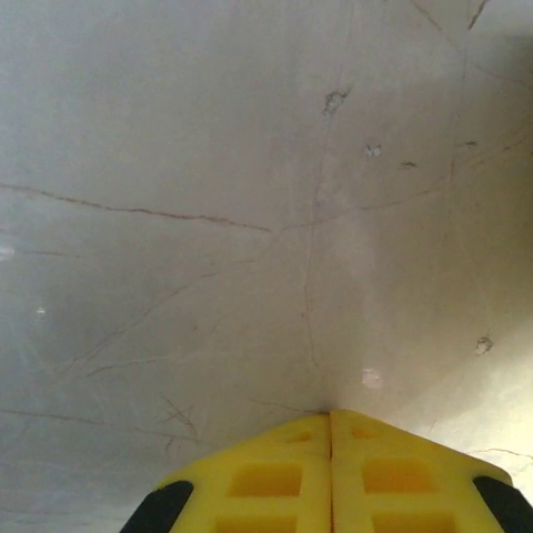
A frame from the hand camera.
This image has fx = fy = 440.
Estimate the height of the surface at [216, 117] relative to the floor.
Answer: It's 0.0 centimeters up.
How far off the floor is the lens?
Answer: It's 6.4 centimeters up.
